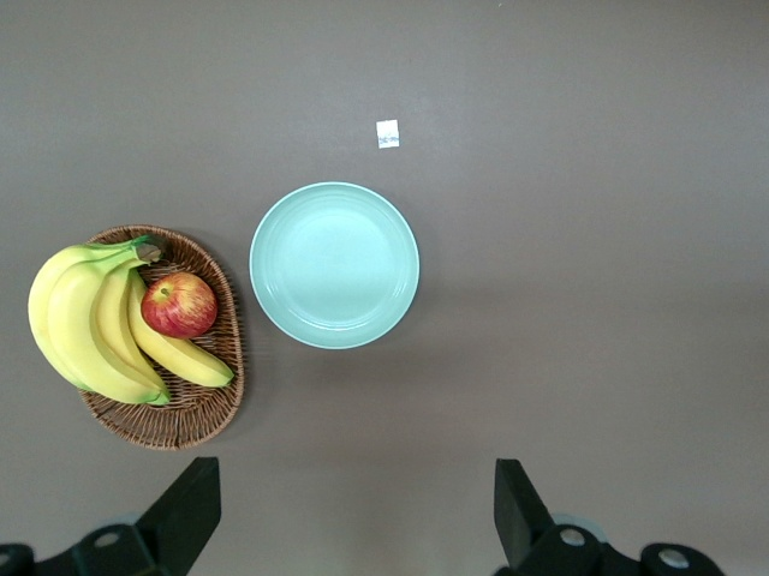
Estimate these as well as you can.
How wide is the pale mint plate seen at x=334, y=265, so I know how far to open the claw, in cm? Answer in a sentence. Side to side, the width of the pale mint plate seen at x=334, y=265 is about 19.9 cm.
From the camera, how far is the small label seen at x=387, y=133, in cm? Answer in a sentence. The small label seen at x=387, y=133 lies at roughly 53.9 cm from the camera.
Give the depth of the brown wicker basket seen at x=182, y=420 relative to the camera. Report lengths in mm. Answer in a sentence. In camera coordinates, the brown wicker basket seen at x=182, y=420 has a depth of 593 mm.
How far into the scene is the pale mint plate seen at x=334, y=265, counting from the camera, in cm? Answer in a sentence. The pale mint plate seen at x=334, y=265 has a depth from the camera of 56.5 cm.
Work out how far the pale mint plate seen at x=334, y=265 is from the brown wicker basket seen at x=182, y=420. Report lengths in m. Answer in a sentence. In the real scene, the pale mint plate seen at x=334, y=265 and the brown wicker basket seen at x=182, y=420 are separated by 0.281 m, point to point.
